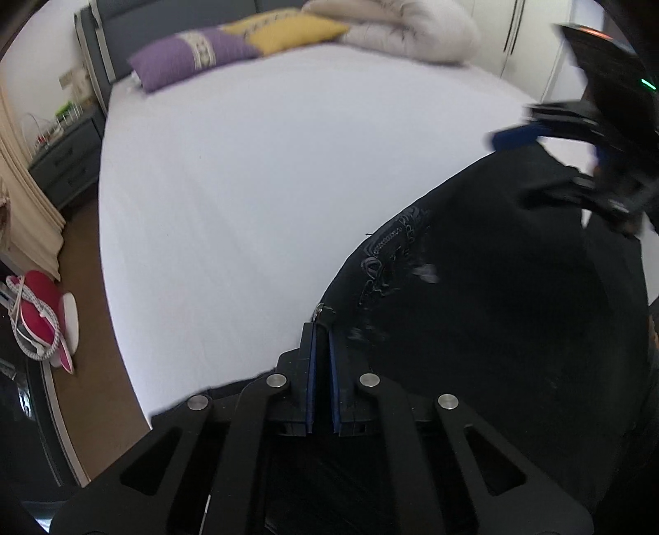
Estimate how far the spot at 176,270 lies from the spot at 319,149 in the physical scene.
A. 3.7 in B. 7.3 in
B. 7.3 in

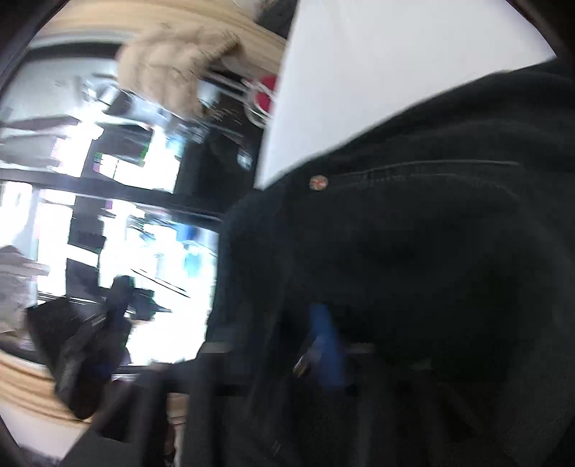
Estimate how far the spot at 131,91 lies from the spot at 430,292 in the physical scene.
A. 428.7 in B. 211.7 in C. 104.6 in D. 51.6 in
D. 51.6 in

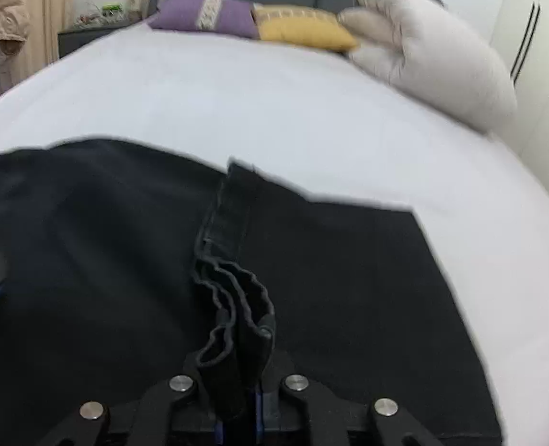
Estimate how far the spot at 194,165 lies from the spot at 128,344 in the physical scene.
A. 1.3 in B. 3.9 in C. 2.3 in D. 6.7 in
D. 6.7 in

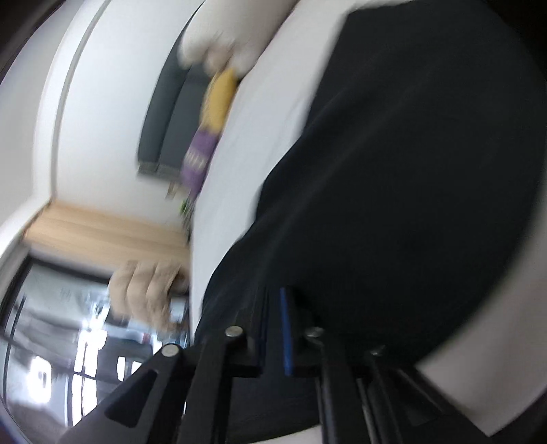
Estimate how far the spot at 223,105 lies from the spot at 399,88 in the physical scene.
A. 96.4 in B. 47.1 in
B. 47.1 in

